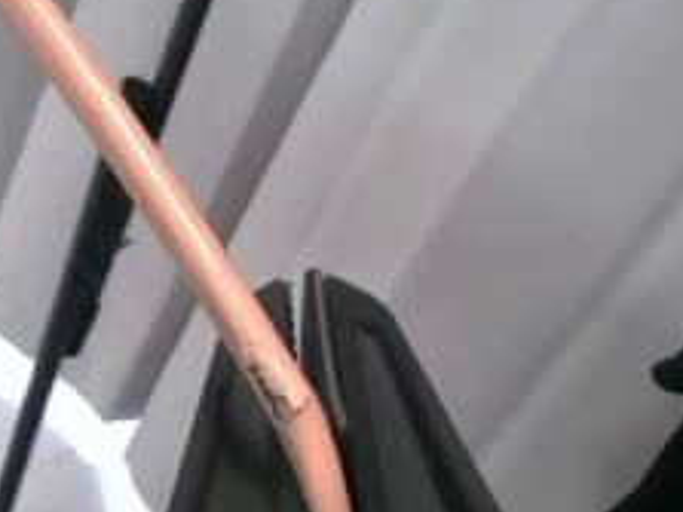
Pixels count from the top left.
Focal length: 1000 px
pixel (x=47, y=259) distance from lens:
141 centimeters
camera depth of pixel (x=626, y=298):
87 centimeters
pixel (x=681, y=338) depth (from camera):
85 centimeters
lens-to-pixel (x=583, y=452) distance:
91 centimeters
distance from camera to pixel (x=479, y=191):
94 centimeters
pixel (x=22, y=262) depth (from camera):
143 centimeters
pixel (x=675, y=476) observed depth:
65 centimeters
